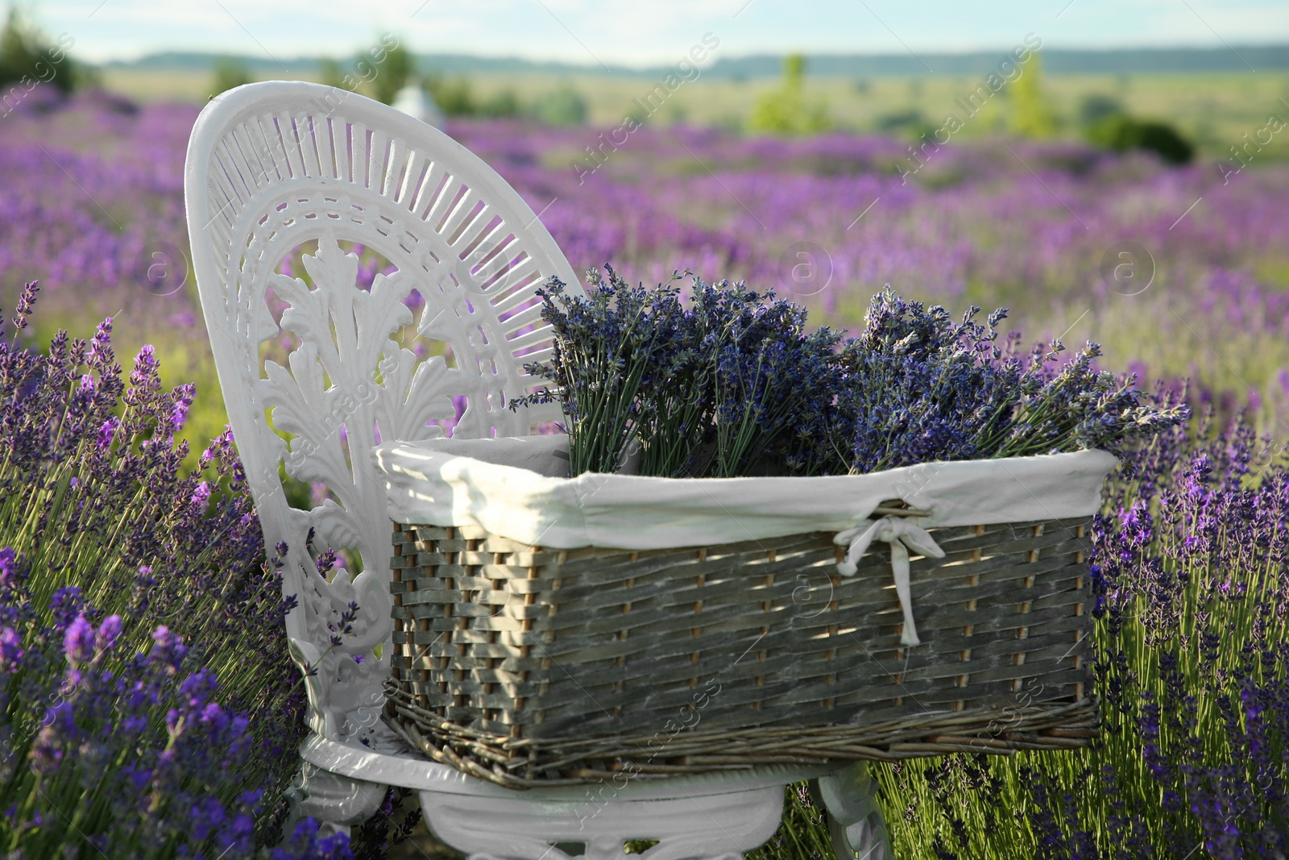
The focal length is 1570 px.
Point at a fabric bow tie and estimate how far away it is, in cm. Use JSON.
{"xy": [899, 557], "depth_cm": 104.7}
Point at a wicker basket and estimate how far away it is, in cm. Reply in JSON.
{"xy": [731, 651], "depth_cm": 103.8}
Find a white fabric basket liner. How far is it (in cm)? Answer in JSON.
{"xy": [713, 503], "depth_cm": 99.3}
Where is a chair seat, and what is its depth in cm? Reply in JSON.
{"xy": [451, 780], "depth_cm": 107.3}
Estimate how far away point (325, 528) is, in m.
1.24
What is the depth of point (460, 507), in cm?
106.3
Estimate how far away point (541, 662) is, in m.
1.00
